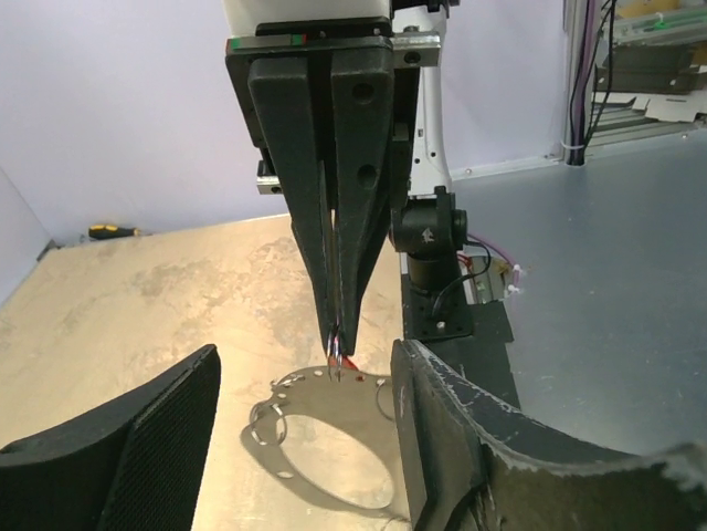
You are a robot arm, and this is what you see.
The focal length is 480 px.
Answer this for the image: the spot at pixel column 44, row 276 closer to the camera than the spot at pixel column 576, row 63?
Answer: no
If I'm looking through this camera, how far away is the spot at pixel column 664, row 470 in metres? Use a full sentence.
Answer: Relative to the camera, the spot at pixel column 664, row 470 sits at a depth of 0.035 m.
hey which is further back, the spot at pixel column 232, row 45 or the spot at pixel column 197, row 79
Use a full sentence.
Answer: In this photo, of the spot at pixel column 232, row 45 and the spot at pixel column 197, row 79, the more distant one is the spot at pixel column 197, row 79.
